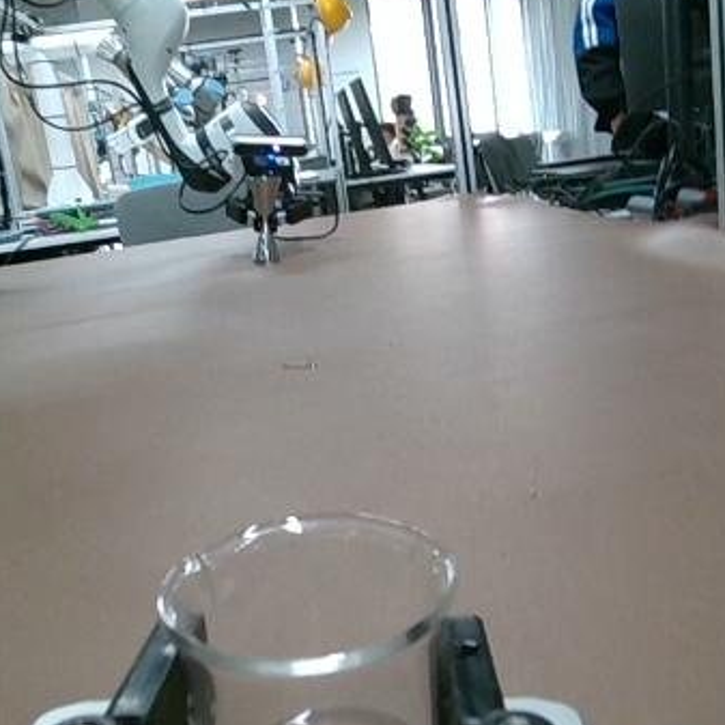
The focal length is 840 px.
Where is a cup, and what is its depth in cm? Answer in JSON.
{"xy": [302, 620], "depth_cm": 16.4}
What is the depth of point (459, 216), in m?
1.466
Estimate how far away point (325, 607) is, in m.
0.165
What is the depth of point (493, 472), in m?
0.356
